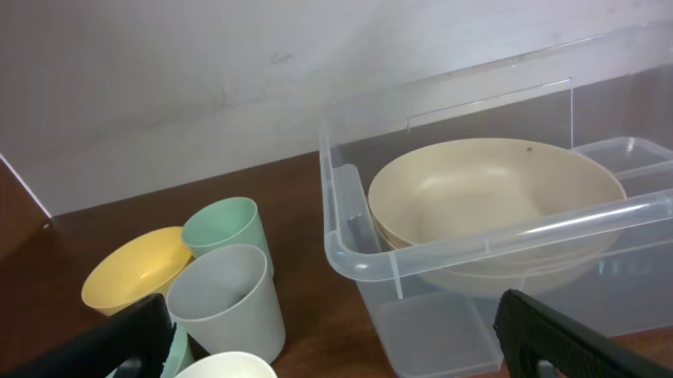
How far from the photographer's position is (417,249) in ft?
0.572

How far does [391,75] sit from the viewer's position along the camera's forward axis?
565 millimetres

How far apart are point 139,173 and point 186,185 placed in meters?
0.087

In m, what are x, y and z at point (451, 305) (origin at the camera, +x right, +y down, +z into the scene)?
(0.066, 0.067, 0.197)

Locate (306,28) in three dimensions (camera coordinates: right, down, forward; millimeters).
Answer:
(-48, -248, 523)

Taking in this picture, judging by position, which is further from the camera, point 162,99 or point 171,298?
point 162,99

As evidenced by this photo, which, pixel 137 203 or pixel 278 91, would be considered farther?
pixel 137 203

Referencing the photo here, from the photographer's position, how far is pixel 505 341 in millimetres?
92

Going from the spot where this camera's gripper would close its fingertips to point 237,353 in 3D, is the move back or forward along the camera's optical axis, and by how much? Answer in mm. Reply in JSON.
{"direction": "forward", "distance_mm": 99}

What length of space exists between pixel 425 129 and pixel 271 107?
28.7cm

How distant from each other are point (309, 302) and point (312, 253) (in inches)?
2.79

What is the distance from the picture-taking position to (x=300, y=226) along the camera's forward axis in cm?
43.9

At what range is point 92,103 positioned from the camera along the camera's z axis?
0.562m

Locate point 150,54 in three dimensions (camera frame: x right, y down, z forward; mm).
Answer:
(-292, -213, 530)

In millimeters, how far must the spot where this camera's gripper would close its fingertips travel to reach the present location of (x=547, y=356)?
52

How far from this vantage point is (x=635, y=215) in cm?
16.3

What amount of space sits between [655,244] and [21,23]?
0.775 m

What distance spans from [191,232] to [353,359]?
195mm

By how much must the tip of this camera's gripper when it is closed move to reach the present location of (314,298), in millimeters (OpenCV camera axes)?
(-21, 72, 234)

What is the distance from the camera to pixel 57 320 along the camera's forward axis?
1.284 ft

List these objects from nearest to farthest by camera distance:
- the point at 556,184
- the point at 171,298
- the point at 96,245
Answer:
the point at 171,298 → the point at 556,184 → the point at 96,245

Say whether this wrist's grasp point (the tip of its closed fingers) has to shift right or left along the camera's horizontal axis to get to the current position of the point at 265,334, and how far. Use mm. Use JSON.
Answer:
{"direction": "left", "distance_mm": 54}

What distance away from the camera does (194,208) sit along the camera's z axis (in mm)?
547

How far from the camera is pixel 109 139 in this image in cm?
59.1

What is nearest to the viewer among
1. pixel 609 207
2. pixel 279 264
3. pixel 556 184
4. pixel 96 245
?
pixel 609 207

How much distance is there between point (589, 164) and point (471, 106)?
0.134 meters

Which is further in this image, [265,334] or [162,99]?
[162,99]
